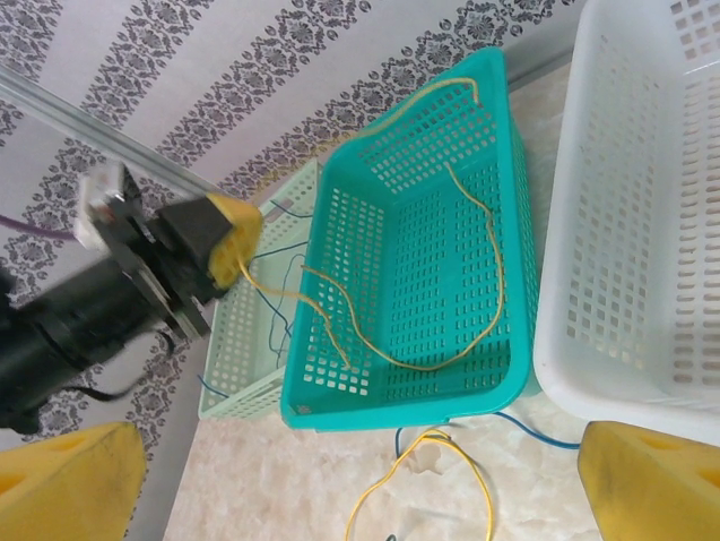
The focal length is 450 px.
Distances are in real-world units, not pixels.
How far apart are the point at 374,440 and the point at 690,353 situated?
0.299 metres

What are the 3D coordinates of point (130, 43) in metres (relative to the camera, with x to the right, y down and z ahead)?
(-0.328, -0.324, 0.632)

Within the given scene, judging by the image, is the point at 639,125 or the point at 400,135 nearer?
the point at 639,125

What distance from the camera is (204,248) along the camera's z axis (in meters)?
0.286

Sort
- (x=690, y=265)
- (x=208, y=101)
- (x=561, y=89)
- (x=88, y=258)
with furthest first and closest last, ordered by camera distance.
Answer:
(x=88, y=258) > (x=208, y=101) > (x=561, y=89) > (x=690, y=265)

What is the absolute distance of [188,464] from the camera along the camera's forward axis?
74.9 cm

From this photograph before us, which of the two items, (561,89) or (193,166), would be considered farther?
(193,166)

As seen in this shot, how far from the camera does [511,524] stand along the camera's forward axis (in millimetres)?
337

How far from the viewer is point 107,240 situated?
262 mm

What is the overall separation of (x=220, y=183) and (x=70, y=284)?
2.251ft

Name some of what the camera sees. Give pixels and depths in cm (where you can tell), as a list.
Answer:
- basket floor (491, 271): 44.6 cm
- blue cable (288, 268)

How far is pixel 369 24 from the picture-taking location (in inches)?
21.32

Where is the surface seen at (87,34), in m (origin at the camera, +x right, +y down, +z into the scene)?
(-0.388, -0.336, 0.630)

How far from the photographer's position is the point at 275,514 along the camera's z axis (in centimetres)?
53.7

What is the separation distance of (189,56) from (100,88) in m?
0.205

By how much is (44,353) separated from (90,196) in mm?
113

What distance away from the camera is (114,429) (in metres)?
0.085

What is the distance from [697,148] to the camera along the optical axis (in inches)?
13.56
